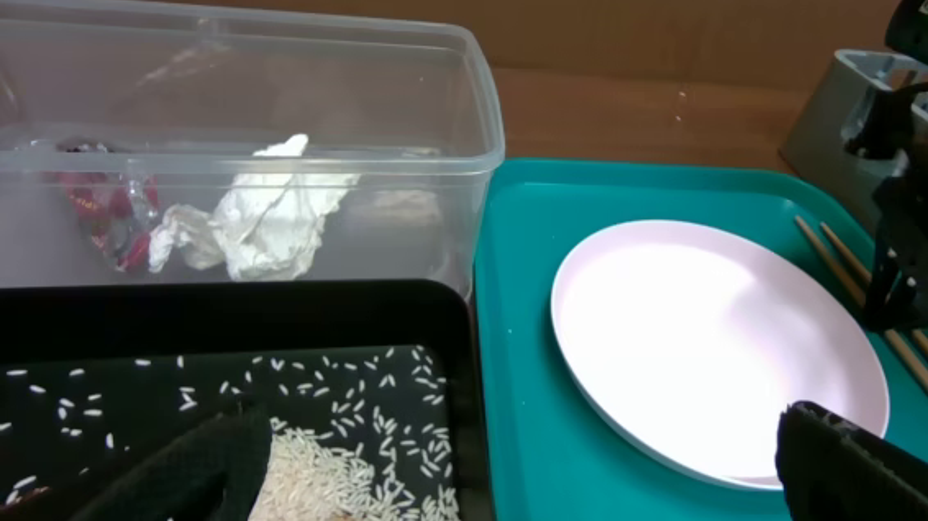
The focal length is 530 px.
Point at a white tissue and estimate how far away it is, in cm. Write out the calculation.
Position in the image: (259, 231)
Opposite edges: (158, 227), (323, 227)
Size in the image = 323 - 158 = 165 px
Actual size ≈ 7.3 cm
Distance from the camera = focal length · actual size / size in the image = 530 · 7.3 / 165 = 23.4 cm
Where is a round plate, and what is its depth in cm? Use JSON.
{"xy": [709, 338], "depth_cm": 31.9}
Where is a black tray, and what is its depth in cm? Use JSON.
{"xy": [217, 323], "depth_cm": 25.5}
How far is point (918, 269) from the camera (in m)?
0.268
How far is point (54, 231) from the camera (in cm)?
22.9
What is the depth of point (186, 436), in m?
0.074
